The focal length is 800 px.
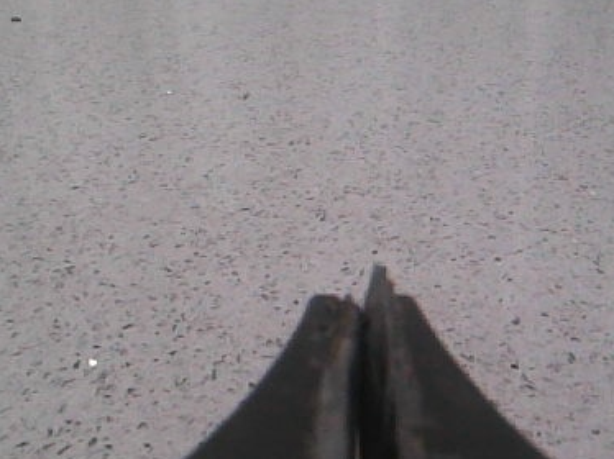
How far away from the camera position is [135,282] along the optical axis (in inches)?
10.20

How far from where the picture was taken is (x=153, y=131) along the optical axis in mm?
358

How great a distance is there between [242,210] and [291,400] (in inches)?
8.33

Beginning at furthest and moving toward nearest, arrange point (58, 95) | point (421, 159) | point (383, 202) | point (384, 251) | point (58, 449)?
1. point (58, 95)
2. point (421, 159)
3. point (383, 202)
4. point (384, 251)
5. point (58, 449)

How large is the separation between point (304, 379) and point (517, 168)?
248 millimetres

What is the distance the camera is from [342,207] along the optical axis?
0.297 metres

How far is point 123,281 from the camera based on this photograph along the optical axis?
26.0cm

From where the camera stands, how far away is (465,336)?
0.761ft

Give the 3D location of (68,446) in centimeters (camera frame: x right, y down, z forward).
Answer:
(-5.6, 5.1, 20.2)

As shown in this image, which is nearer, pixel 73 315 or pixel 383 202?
pixel 73 315

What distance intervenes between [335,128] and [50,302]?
155 millimetres

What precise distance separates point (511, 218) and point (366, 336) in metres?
0.183

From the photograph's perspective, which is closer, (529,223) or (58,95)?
(529,223)

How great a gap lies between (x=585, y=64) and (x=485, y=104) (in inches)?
3.38

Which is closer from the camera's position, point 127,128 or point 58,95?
point 127,128

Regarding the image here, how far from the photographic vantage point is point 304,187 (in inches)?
12.25

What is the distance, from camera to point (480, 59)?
0.437 m

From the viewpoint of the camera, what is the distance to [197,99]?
1.284ft

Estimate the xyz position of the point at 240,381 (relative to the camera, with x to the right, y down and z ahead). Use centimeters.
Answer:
(-1.7, 4.0, 21.9)

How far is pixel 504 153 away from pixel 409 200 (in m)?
0.060

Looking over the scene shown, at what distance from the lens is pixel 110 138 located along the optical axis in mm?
352

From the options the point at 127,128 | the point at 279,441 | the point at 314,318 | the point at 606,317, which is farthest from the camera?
the point at 127,128

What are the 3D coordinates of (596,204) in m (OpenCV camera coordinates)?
(0.108, -0.009, 0.294)
